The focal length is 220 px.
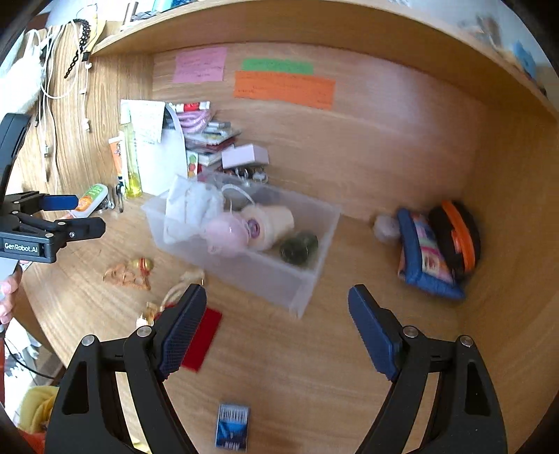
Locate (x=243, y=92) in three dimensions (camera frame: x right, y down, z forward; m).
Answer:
(-0.069, -0.293, 0.380)

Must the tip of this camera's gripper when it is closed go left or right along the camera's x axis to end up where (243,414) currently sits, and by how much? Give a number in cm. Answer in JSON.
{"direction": "left", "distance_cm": 3.1}

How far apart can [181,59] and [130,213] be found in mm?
385

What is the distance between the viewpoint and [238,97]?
0.390 m

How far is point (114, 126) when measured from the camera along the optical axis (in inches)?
14.17

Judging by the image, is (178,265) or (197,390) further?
(178,265)

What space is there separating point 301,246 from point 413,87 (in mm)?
358

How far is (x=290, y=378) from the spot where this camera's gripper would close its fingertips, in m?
0.126

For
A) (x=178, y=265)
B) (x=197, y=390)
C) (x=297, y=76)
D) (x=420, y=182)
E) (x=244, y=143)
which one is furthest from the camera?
(x=244, y=143)

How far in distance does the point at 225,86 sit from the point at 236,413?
21.29 inches

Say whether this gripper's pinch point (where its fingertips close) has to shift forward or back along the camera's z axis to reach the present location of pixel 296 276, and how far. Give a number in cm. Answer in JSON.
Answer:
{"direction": "forward", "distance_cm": 8.1}

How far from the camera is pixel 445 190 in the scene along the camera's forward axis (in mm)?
343

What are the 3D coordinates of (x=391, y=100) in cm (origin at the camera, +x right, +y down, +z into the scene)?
(21.1, -24.2, 30.0)

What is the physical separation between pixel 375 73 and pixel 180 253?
450mm

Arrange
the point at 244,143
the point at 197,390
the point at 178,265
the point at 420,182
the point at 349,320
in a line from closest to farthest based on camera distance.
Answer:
the point at 197,390 → the point at 349,320 → the point at 178,265 → the point at 420,182 → the point at 244,143

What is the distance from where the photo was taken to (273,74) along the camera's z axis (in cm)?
34.2

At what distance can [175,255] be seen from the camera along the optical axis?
0.299 metres

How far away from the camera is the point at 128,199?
1.333 ft

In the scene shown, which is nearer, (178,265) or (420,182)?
(178,265)

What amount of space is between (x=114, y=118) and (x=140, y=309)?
445 mm

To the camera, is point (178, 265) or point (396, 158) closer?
point (178, 265)

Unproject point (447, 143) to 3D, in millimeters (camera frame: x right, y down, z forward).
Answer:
(335, -174, 295)

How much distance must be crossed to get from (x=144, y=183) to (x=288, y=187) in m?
0.341

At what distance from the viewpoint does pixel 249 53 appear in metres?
0.323

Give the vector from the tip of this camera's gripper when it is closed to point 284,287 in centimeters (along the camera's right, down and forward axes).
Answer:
(0.8, 2.3, 10.0)

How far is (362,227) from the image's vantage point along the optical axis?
1.407 ft

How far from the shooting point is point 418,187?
36.8 cm
